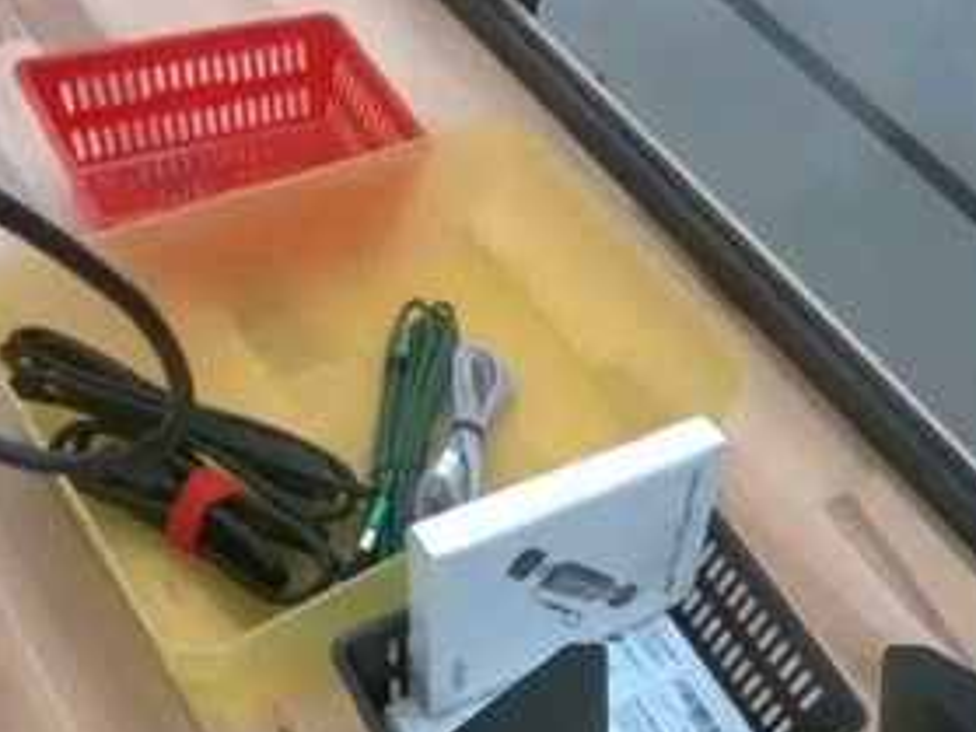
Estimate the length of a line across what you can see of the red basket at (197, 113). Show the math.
True size ~ 15.2 cm
Edge pixels: (55, 146), (369, 60)
Apparent size = sqrt((369 - 55)**2 + (146 - 60)**2) = 326 px
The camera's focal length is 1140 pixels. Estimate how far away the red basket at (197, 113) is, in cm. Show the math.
Depth = focal length * true size / apparent size = 1140 * 15.2 / 326 = 53.2 cm
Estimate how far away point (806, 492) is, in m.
0.530
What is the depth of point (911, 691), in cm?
9.7
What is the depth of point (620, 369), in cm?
53.9
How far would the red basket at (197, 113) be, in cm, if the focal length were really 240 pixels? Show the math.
Depth = focal length * true size / apparent size = 240 * 15.2 / 326 = 11.2 cm
